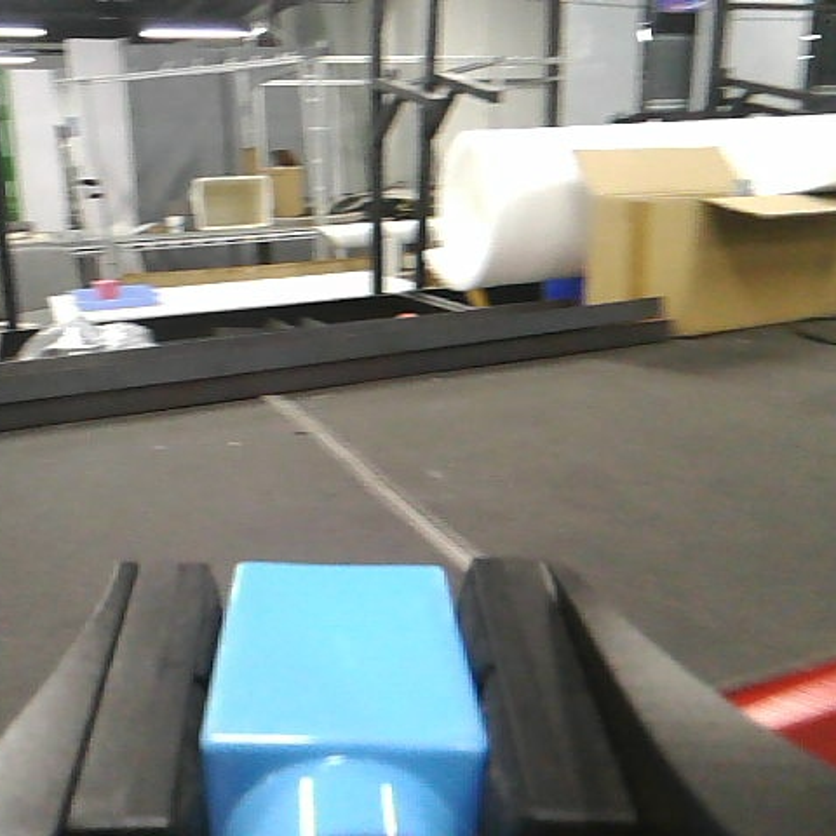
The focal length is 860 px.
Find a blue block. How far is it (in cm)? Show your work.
Position in the image: (342, 678)
Edge pixels: (208, 699), (478, 699)
Size in the image = 478 − 208 = 270 px
Real size ≈ 2.8 cm
Distance from the camera = focal length × real size / size in the image = 860 × 2.8 / 270 = 8.9 cm
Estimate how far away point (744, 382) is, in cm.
121.6
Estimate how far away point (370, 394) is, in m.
1.280
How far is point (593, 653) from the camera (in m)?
0.093
